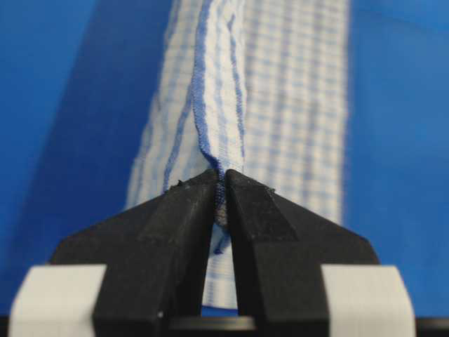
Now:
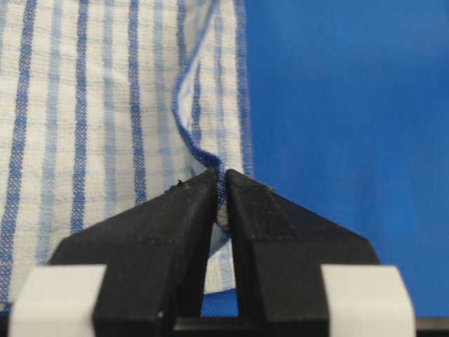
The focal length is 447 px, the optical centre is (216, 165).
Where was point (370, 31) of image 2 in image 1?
[448, 131]
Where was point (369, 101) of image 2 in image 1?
[444, 186]
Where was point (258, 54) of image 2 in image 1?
[359, 136]
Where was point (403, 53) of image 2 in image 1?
out of view
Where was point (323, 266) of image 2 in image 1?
on the gripper
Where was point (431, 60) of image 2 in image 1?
out of view
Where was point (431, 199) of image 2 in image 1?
out of view
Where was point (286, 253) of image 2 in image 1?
on the gripper
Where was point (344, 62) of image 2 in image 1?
[426, 153]
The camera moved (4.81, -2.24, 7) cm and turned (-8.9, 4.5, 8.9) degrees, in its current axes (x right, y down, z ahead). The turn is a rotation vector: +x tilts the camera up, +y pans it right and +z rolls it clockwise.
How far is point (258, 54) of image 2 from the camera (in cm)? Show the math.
Match in image 1: (359, 136)
Lens distortion: small
With the camera's turn undone = (359, 136) rotated by (8.9, -4.5, -8.9) degrees = (313, 47)
Parallax in x = 313 - 258 = 55 px
Pixels from centre = 313 - 216 = 97 px
Depth = (focal length * move right - pixels from centre * move ahead) / parallax = (447 * 4.81 - 97 * 7) / 55 = (2150.07 - 679) / 55 = 1471.07 / 55 = 26.7 cm
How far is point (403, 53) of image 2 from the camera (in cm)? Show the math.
Match in image 1: out of view, so can't triangulate
Estimated depth: about 29.7 cm
